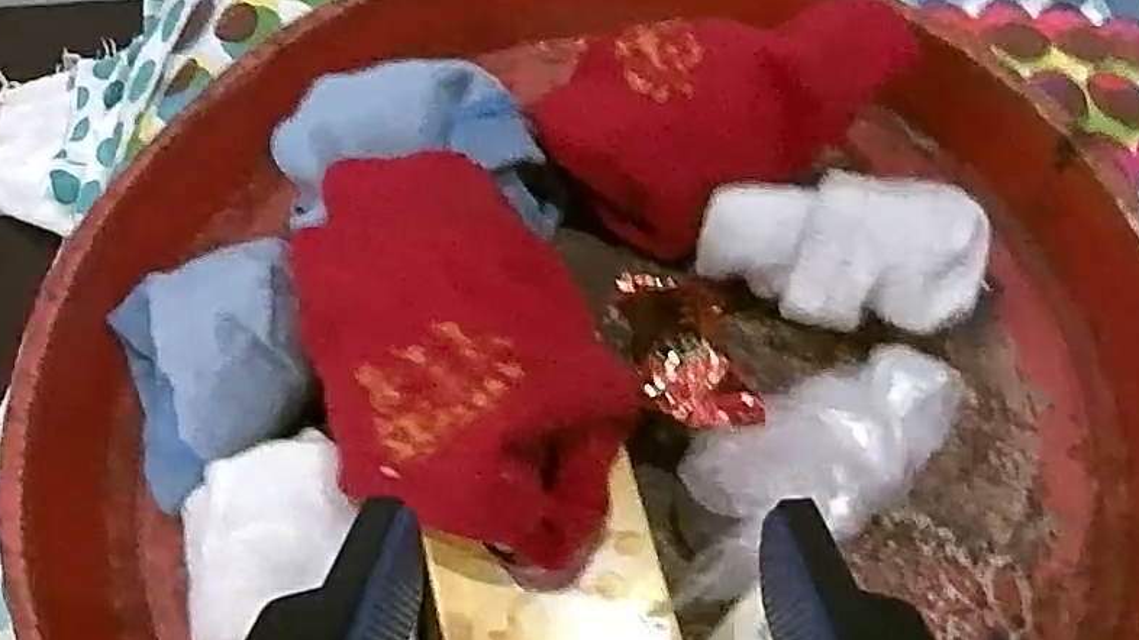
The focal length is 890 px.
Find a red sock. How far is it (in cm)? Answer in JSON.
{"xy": [477, 400], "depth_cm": 16.0}
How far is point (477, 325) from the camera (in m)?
0.169
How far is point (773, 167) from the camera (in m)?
0.247
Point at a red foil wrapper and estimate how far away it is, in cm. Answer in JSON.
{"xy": [671, 314], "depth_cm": 23.1}
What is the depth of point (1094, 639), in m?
0.199
